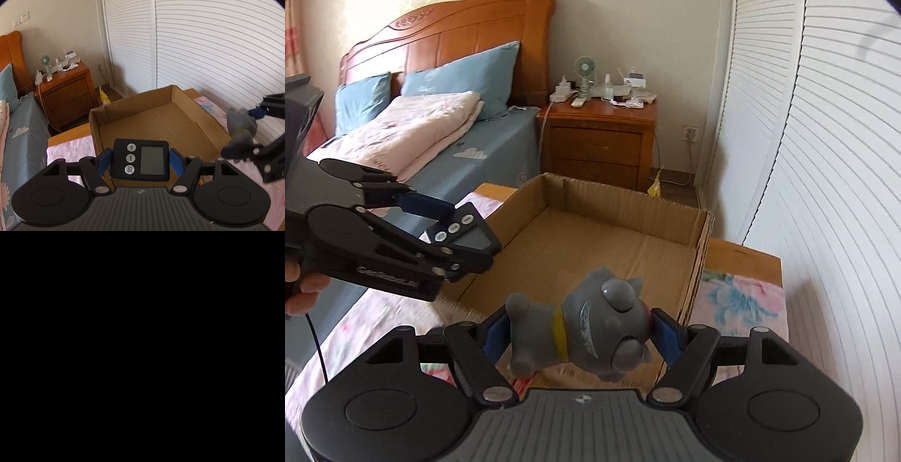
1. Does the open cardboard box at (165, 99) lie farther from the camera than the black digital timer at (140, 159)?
Yes.
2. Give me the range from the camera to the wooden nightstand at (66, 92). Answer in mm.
897
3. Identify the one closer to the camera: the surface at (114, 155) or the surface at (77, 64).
surface at (114, 155)
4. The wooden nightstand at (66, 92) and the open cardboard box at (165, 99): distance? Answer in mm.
839
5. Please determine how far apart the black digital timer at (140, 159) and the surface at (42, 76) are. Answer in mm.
1164
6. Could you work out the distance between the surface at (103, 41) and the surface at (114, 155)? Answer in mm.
1388
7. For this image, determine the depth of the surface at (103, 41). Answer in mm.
1174
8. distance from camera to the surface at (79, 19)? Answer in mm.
892
